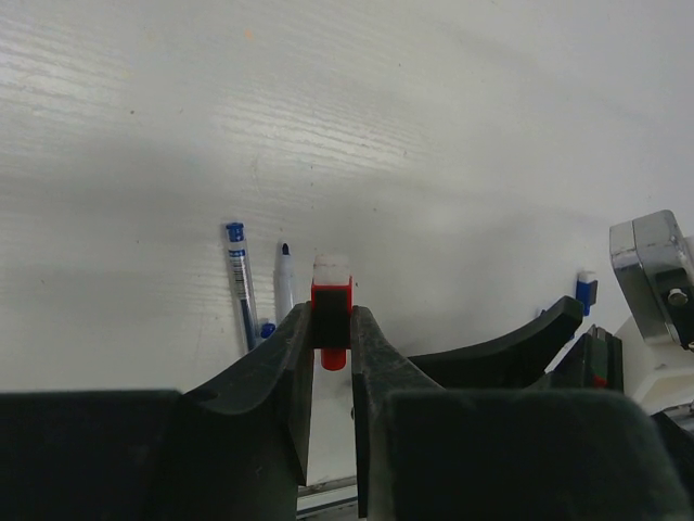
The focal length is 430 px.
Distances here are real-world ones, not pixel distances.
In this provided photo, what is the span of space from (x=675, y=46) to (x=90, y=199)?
17.75 inches

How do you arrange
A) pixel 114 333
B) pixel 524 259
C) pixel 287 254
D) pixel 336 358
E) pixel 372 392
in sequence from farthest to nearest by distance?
pixel 524 259 → pixel 287 254 → pixel 114 333 → pixel 336 358 → pixel 372 392

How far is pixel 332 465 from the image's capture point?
276 mm

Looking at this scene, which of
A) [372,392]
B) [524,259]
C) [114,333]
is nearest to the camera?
[372,392]

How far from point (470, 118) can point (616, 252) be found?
0.139 meters

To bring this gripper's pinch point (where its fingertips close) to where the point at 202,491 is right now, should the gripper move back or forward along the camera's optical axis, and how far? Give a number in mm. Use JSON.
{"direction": "back", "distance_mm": 103}

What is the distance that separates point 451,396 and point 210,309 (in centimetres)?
19.2

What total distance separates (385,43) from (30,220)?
0.603 feet

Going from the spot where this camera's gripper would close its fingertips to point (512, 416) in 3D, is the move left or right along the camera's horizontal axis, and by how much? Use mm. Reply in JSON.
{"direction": "right", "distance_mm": 18}

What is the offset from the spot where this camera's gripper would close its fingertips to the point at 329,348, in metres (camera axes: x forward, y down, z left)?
(-0.004, 0.012, 0.001)

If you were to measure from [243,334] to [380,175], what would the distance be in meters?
0.115

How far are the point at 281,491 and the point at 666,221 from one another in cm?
16.3

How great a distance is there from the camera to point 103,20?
0.527ft

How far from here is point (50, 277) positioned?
0.563 ft

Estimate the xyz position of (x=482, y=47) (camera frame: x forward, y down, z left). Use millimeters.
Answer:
(254, -132, -80)

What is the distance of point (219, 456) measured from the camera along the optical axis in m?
0.050

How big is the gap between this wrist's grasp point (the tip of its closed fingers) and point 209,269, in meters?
0.084

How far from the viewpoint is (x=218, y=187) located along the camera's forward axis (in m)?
0.197

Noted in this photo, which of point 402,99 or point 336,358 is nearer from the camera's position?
point 336,358

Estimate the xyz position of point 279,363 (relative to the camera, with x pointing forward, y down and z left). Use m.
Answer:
(0.091, 0.021, 0.015)

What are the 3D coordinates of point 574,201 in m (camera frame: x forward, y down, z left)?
(0.338, -0.052, -0.179)

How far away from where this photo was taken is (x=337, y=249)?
23.8 centimetres

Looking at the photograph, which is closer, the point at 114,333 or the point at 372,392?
the point at 372,392

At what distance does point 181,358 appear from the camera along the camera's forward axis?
0.681ft

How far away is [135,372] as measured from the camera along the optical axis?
7.79 inches

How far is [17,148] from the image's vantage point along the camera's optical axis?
0.157 metres

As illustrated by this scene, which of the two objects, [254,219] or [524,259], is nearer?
[254,219]
